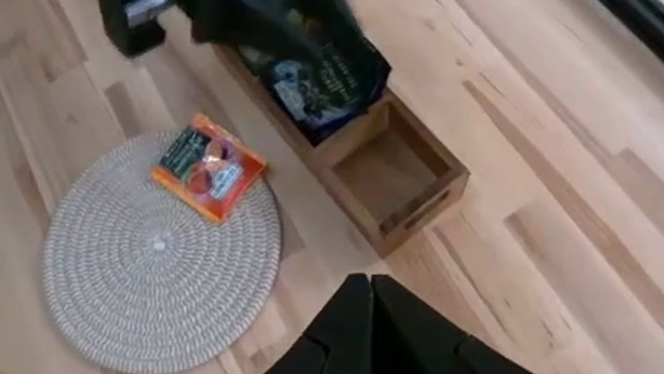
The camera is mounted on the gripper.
- depth at the spot at x=368, y=181: 37.9 centimetres.
- closer one (the spot at x=311, y=355, the spot at x=74, y=28): The spot at x=311, y=355.
- camera depth of the spot at x=633, y=370: 31.5 centimetres.
- the spot at x=381, y=60 camera distance: 33.6 centimetres.
- the spot at x=470, y=104 distance from lens: 39.6 centimetres.
- measured depth of the spot at x=389, y=233: 32.3 centimetres.
